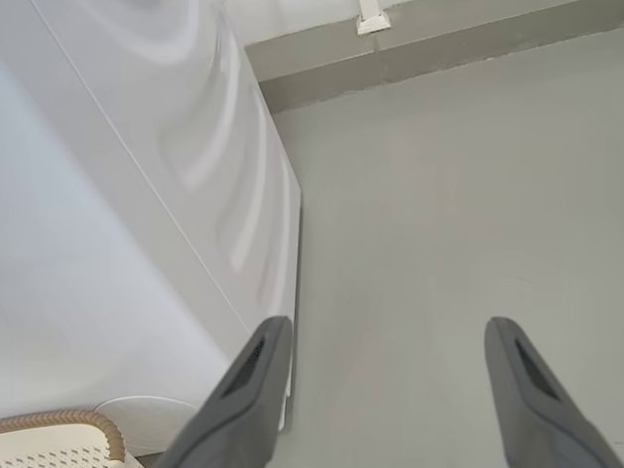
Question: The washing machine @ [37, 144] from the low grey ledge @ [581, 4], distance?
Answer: ~91.1 cm

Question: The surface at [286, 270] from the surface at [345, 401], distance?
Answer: ~17.0 cm

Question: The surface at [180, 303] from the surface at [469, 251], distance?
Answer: ~36.6 cm

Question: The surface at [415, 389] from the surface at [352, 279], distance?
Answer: ~17.5 cm

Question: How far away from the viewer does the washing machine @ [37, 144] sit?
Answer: ~26.2 cm

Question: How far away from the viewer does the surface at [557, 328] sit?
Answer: ~46.5 cm

